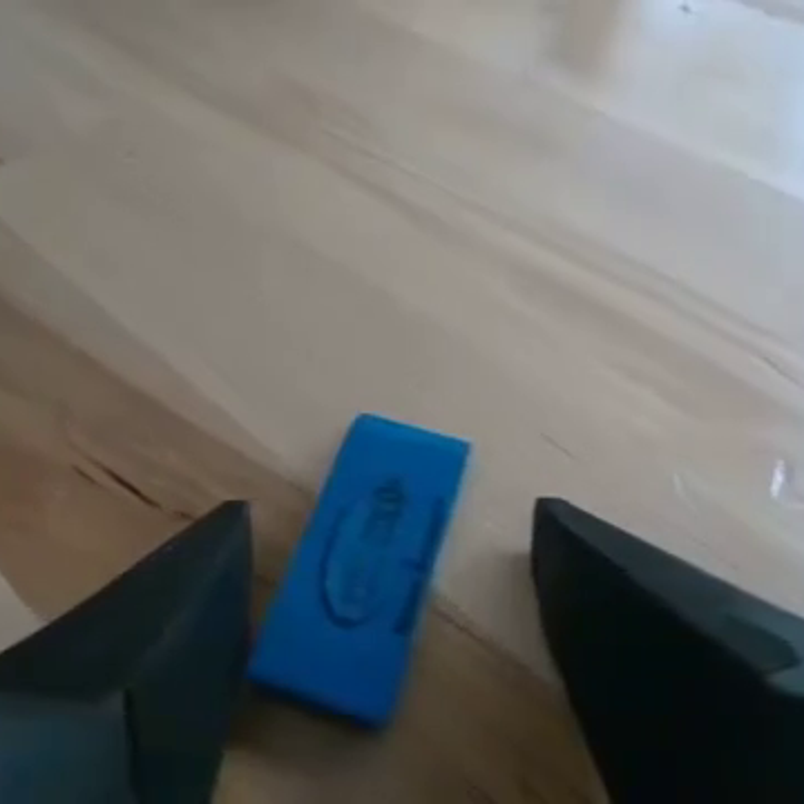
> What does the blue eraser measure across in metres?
0.017 m
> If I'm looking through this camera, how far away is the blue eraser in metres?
0.090 m
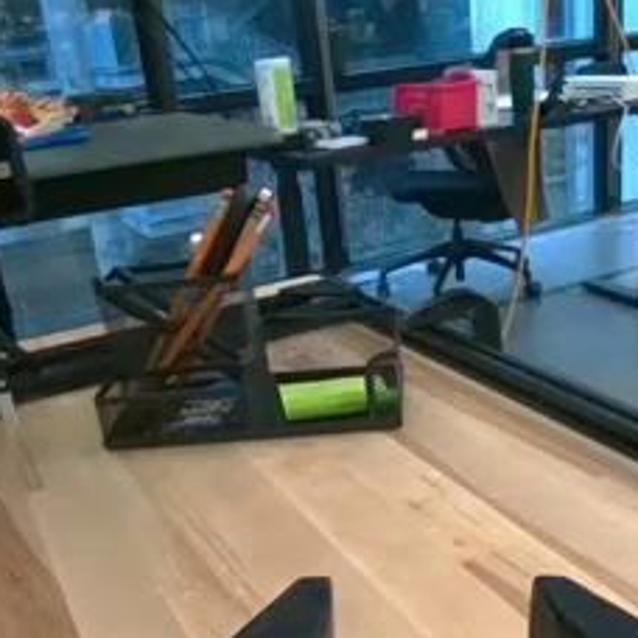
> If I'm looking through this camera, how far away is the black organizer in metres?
0.615 m
